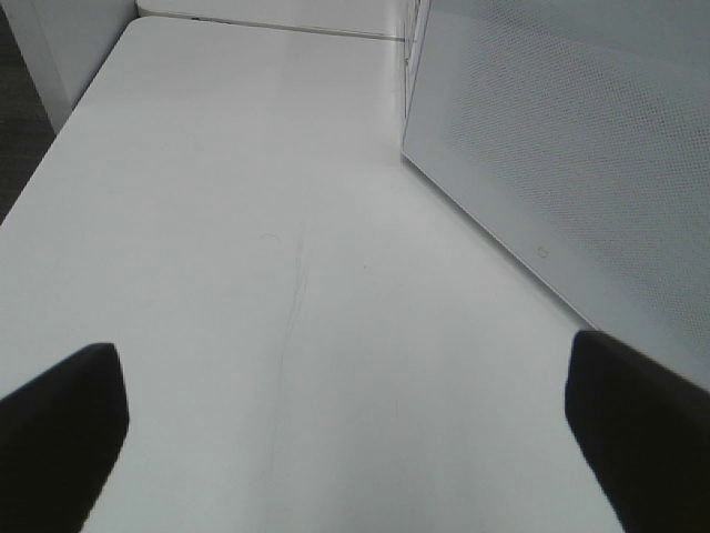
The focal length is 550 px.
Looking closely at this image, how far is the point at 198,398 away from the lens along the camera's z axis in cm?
37.3

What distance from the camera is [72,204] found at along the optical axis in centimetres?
48.1

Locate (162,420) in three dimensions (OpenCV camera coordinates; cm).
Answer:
(-12.4, 11.6, 36.1)

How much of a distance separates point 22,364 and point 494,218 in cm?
37.3

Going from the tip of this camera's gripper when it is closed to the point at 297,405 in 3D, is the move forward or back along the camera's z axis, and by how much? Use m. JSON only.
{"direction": "forward", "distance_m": 0.252}

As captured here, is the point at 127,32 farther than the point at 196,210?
Yes

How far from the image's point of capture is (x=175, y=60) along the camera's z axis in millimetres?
642

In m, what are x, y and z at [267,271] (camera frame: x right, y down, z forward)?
(-0.069, 0.024, 0.447)

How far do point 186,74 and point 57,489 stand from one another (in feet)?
1.944

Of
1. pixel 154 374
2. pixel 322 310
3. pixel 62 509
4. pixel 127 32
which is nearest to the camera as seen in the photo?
pixel 62 509

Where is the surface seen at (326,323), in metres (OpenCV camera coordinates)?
(-0.020, 0.062, 0.418)

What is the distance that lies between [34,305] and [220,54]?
1.220 feet

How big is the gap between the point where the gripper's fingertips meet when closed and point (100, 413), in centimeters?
5.1

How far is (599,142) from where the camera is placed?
1.150 ft

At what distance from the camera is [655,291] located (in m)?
0.358

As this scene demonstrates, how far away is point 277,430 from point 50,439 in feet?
0.929

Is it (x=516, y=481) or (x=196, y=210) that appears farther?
(x=196, y=210)

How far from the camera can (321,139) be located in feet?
1.847

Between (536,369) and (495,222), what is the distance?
12.9 cm

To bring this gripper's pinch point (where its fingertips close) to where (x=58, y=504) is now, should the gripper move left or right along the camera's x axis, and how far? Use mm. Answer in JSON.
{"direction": "left", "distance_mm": 51}

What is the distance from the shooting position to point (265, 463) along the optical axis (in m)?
0.346

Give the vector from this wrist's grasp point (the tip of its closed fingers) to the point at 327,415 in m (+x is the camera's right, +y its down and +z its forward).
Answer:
(-0.017, 0.085, 0.249)

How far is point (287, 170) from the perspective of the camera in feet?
1.735

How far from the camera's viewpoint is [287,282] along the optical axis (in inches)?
17.36

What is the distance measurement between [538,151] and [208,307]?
0.272 metres

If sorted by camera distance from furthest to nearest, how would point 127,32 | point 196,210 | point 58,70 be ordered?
point 127,32
point 58,70
point 196,210

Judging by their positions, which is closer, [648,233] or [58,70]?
[648,233]
